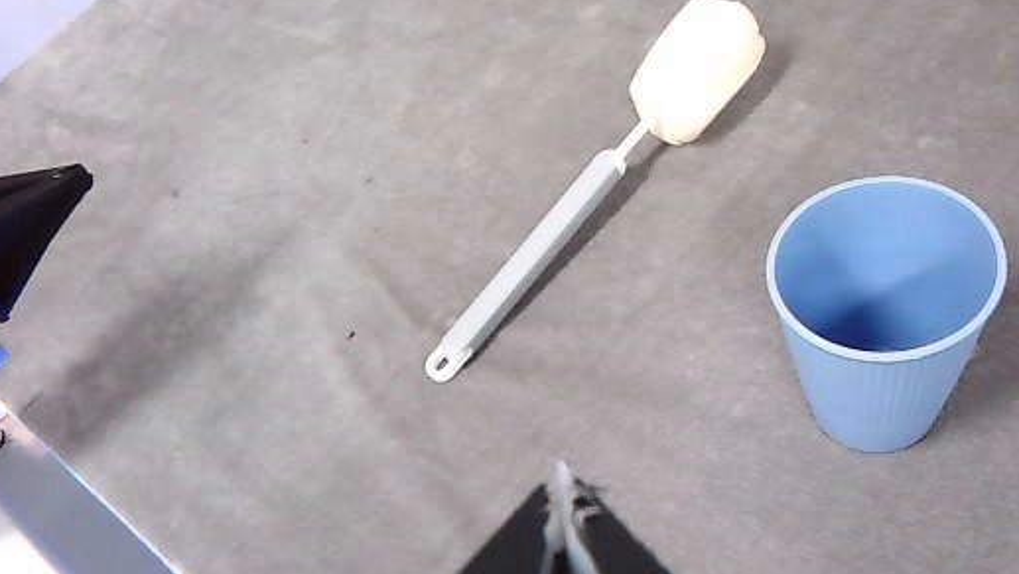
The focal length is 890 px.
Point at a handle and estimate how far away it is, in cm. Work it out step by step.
Position in the image: (475, 326)
Edges: (431, 378), (618, 154)
Apparent size = √((618 - 431)² + (378 - 154)²) = 292 px
True size ≈ 16.5 cm
Depth = focal length × true size / apparent size = 890 × 16.5 / 292 = 50.3 cm
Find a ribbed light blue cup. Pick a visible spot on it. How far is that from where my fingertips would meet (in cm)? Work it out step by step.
Where the fingertips would meet: at (562, 506), depth ≈ 13.4 cm
Ribbed light blue cup: at (887, 267), depth ≈ 37.9 cm
Ahead = object depth - fingertip depth = 37.9 - 13.4 = 24.5 cm
Right of the fingertips ≈ 13.8 cm
Down from the fingertips ≈ -5.5 cm
Straight-line distance = √(ahead² + right² + down²) = √(24.5² + 13.8² + (-5.5)²) = 28.7 cm
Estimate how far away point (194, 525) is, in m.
0.469
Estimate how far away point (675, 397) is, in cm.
44.1
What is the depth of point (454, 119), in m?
0.589
